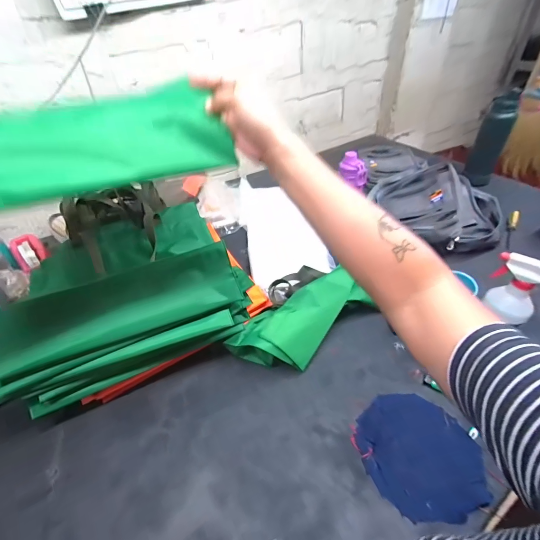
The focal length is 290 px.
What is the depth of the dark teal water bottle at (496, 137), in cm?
102.7
